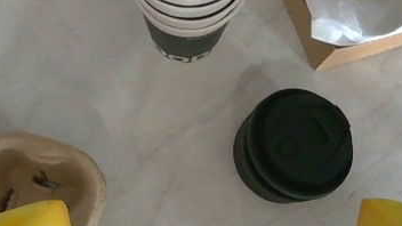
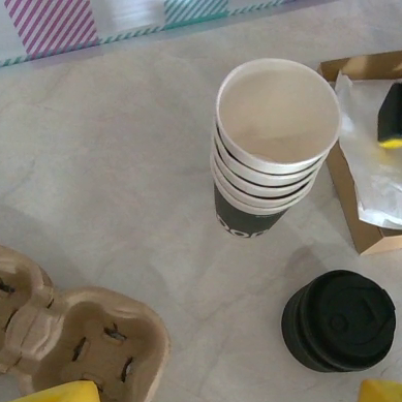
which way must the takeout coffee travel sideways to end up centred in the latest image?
left
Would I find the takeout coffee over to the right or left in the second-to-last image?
right
